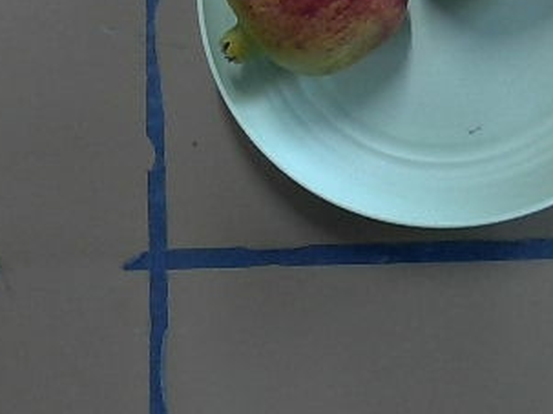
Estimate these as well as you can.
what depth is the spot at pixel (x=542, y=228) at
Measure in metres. 0.385
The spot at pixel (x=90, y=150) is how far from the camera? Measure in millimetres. 445
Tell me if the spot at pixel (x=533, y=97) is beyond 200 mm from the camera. Yep.
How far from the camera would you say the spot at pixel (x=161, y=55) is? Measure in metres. 0.437
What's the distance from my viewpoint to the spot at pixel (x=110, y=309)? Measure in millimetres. 441
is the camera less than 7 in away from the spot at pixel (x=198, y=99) Nope.
